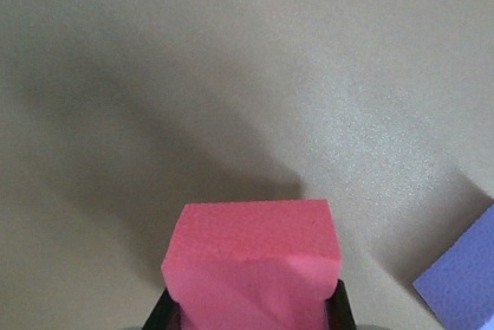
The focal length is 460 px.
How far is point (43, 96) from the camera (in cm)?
20.8
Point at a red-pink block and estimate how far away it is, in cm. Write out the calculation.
Pixel: (251, 269)
Edge pixels: (181, 308), (323, 308)
Apparent size = 323 - 181 = 142 px
Actual size ≈ 4.3 cm
Depth = focal length × actual size / apparent size = 460 × 4.3 / 142 = 13.9 cm
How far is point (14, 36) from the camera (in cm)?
20.4
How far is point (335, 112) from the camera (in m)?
0.215
